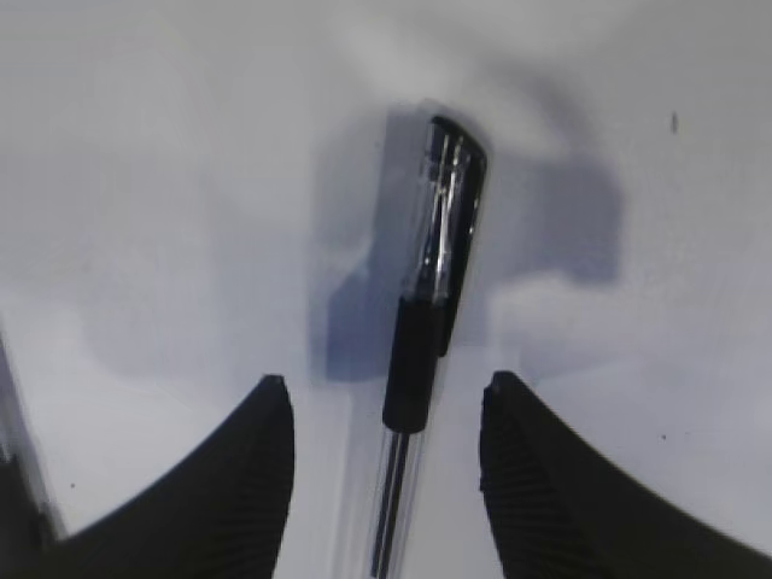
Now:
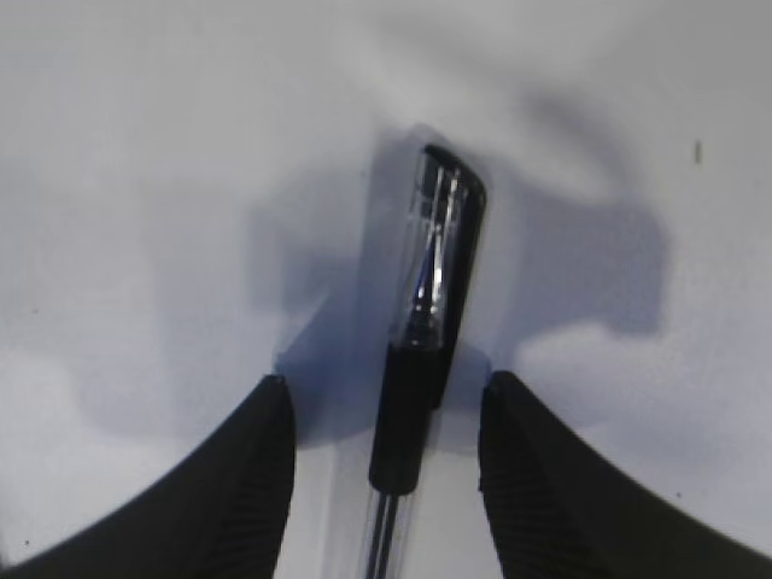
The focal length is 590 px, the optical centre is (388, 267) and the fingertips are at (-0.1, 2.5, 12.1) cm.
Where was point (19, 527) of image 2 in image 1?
[64, 471]
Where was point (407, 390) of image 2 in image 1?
[417, 335]
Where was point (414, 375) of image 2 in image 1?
[423, 322]
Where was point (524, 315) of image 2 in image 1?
[521, 269]
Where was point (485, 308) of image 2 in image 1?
[487, 263]
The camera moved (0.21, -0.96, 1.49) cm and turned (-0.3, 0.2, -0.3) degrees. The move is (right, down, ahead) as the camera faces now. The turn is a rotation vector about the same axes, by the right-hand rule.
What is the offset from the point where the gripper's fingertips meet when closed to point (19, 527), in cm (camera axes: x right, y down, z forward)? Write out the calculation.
In image 1: (64, 471)
Lens distortion: small
With the camera's turn undone = (64, 471) rotated by (0.3, -0.2, 0.3) degrees = (61, 466)
Disparity in y = 466 - 527 = -61 px
Pixels from centre = 466 - 267 = 199 px
Depth = (focal length * move down - pixels from centre * move ahead) / disparity = (590 * (-0.96) - 199 * 1.49) / (-61) = (-566.4 - 296.51) / (-61) = -862.91 / (-61) = 14.1 cm
Right of the camera = (x - centre x) * depth / focal length = (19 - 388) * 14.1 / 590 = -8.8 cm
Down from the camera = (y - centre y) * depth / focal length = (527 - 267) * 14.1 / 590 = 6.2 cm
From the fingertips = (right, down, depth) - fingertips = (-8.8, 6.2, 14.1) - (-0.1, 2.5, 12.1) = (-8.7, 3.7, 2.0) cm
Between the fingers? no
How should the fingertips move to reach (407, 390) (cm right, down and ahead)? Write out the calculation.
In image 1: (417, 335)
Lens distortion: small
With the camera's turn undone = (417, 335) rotated by (0.3, -0.2, 0.3) degrees = (415, 332)
Disparity in y = 332 - 390 = -58 px
Pixels from centre = 332 - 267 = 65 px
Depth = (focal length * move down - pixels from centre * move ahead) / disparity = (590 * (-0.96) - 65 * 1.49) / (-58) = (-566.4 - 96.85) / (-58) = -663.25 / (-58) = 11.4 cm
Right of the camera = (x - centre x) * depth / focal length = (407 - 388) * 11.4 / 590 = 0.4 cm
Down from the camera = (y - centre y) * depth / focal length = (390 - 267) * 11.4 / 590 = 2.4 cm
From the fingertips = (right, down, depth) - fingertips = (0.4, 2.4, 11.4) - (-0.1, 2.5, 12.1) = (0.5, -0.1, -0.7) cm
Between the fingers? yes
